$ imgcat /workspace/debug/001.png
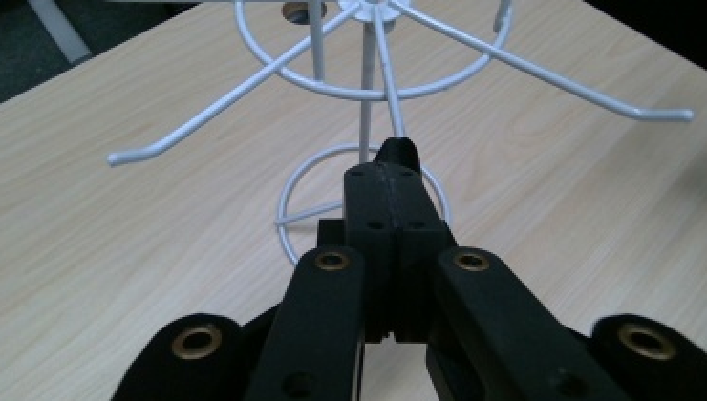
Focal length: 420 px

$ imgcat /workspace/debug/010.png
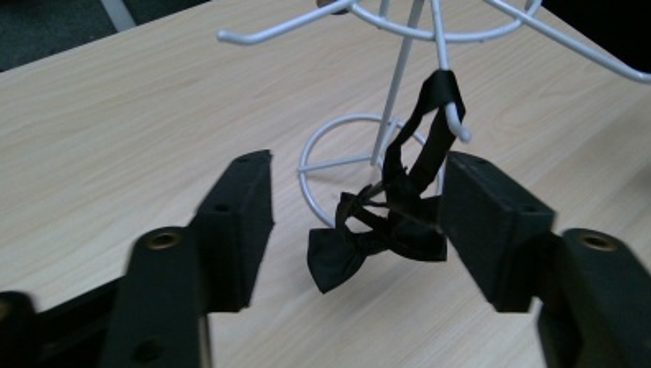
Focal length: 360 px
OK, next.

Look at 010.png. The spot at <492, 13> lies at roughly 477 mm from the camera.
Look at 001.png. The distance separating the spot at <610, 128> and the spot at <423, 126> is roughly 179 mm.
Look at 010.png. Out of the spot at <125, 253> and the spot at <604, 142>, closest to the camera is the spot at <125, 253>.
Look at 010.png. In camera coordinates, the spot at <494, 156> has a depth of 363 mm.
